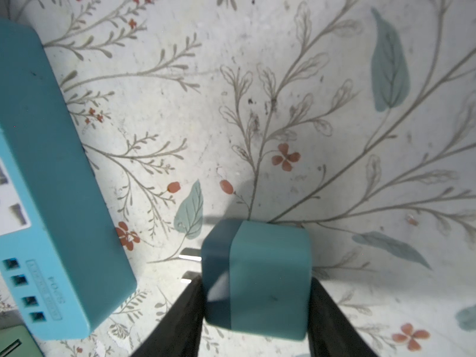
Someone meant to say 'the right one' of the teal power strip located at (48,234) and the teal usb charger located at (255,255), as the camera sees them, but said 'the left one' by mistake. Which did they intend, the teal usb charger or the teal power strip? Answer: the teal usb charger
If each half of the frame held a separate inventory, which half's inventory, right or left, would be missing the teal power strip? Answer: right
